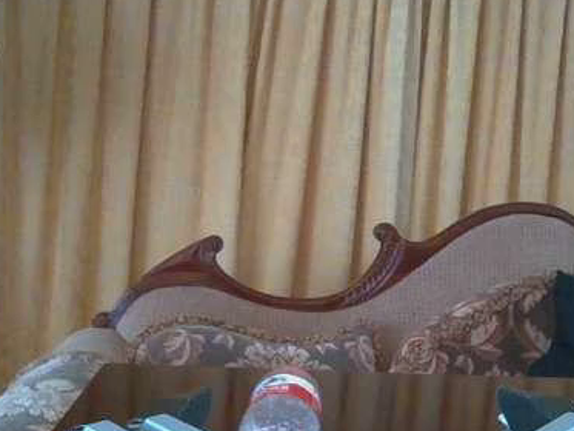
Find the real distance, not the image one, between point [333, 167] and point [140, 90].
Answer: 0.80 m
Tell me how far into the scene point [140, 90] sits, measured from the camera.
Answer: 2.40 m
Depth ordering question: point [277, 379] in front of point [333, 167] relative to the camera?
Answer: Yes
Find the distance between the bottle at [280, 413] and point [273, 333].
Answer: 1.34 m
